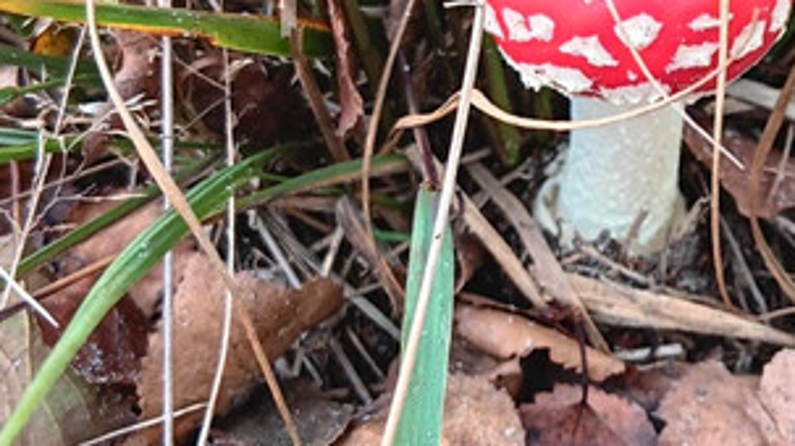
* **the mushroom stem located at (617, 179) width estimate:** 2.4 centimetres
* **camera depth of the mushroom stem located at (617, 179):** 30.7 centimetres
